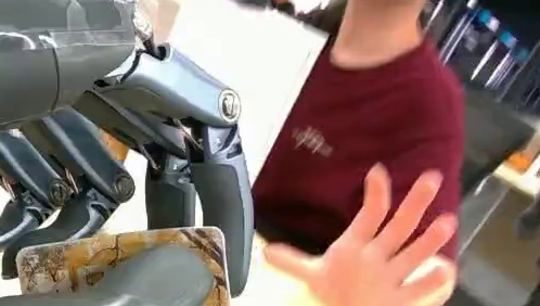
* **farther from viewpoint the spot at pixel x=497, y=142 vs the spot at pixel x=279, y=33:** the spot at pixel x=497, y=142
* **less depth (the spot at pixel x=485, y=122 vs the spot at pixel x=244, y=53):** the spot at pixel x=244, y=53
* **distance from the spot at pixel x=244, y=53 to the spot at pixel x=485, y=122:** 54.2 centimeters
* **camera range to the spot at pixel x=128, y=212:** 45.4 centimeters
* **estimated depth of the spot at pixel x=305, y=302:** 52.1 centimeters
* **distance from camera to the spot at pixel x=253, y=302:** 47.4 centimeters
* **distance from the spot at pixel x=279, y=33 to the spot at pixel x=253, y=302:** 27.3 centimeters
